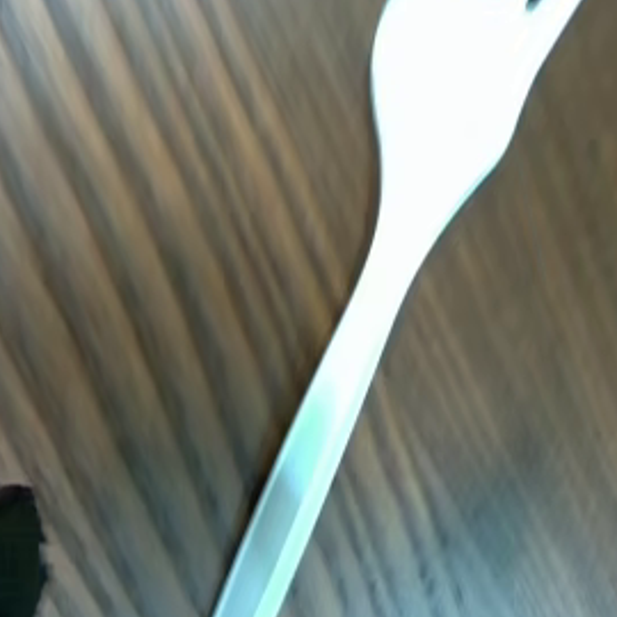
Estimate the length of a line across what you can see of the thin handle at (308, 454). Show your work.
True size ≈ 1.0 cm
Edges: (284, 444), (337, 466)
Size in pixels = √((337 - 284)² + (466 - 444)²) = 57 px
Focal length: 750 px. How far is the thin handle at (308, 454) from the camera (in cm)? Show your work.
Distance = focal length · true size / size in pixels = 750 · 1.0 / 57 = 13.2 cm
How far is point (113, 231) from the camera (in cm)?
10.8
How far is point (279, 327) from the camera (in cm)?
11.9
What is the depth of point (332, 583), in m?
0.134
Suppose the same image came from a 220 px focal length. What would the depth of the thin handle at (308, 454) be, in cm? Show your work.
Distance = focal length · true size / size in pixels = 220 · 1.0 / 57 = 3.9 cm
